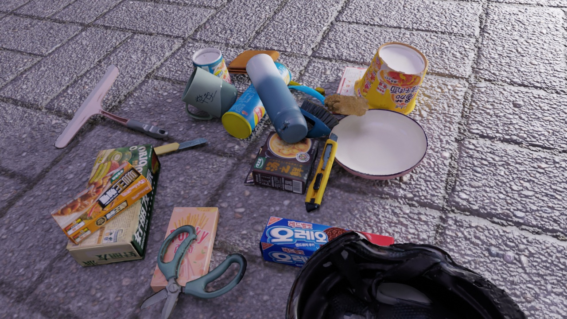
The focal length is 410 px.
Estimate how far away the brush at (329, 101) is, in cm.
89.0
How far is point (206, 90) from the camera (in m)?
0.885
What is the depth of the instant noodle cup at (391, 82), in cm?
87.3
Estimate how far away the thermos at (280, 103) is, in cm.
83.7
